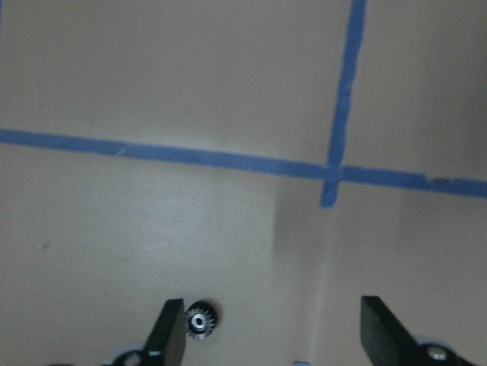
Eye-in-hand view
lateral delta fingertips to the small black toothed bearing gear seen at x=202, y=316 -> 40 millimetres left
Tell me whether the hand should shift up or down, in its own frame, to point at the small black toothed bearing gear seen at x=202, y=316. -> Down
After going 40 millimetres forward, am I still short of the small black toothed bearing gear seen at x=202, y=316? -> Yes
